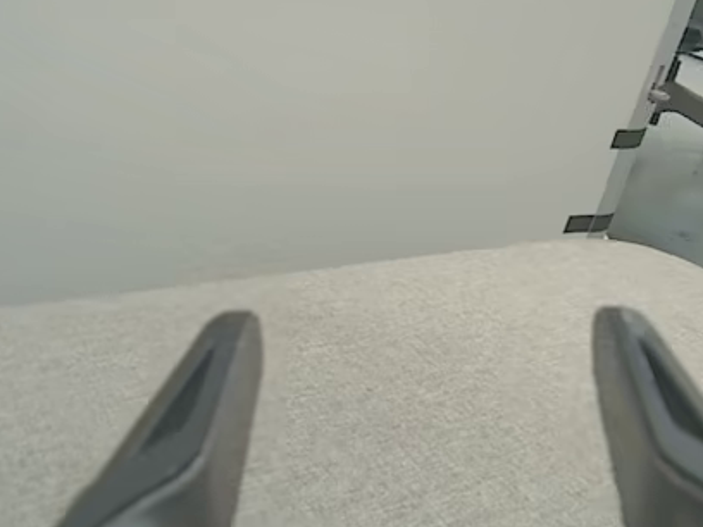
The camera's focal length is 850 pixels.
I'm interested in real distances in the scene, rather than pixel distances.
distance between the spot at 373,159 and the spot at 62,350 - 38.5 centimeters
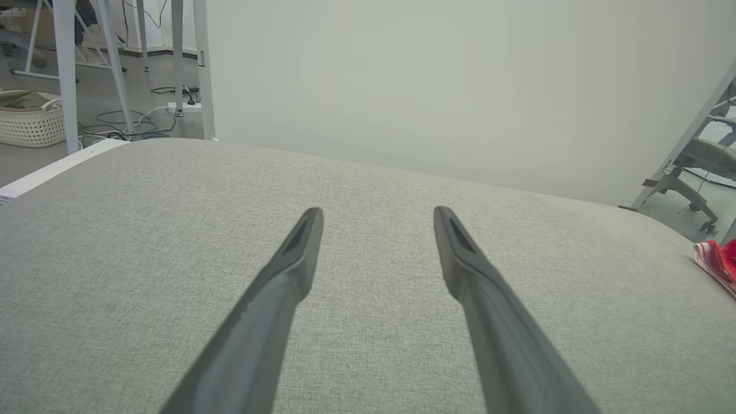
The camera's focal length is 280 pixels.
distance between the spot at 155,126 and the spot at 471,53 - 146.3 centimeters
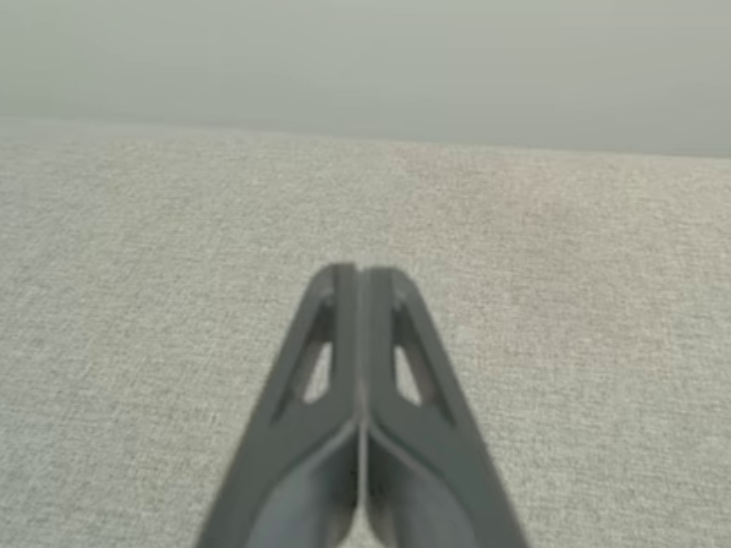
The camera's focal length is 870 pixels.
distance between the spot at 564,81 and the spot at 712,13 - 11.4 centimeters
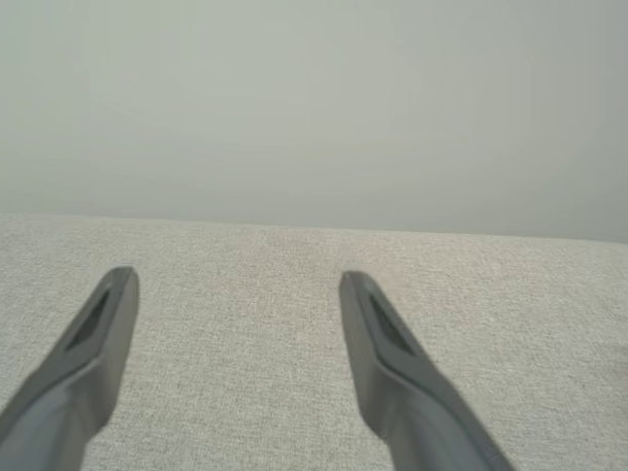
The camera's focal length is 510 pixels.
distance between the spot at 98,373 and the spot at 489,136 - 63.6 centimeters
